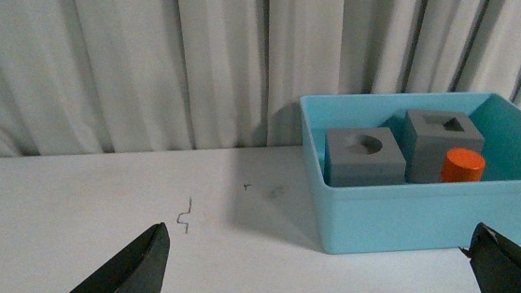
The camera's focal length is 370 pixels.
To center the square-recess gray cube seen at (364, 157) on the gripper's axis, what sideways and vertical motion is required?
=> right 3.8 in and down 6.5 in
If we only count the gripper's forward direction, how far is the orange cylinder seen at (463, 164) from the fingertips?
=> 11.5 in
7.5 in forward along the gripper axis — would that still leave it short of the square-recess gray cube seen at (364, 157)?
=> yep
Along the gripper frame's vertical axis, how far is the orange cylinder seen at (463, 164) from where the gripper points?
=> down 6.5 in
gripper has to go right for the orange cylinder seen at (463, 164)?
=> yep
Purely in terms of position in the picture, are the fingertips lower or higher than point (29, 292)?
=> higher
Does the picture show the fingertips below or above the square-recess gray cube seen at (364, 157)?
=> below
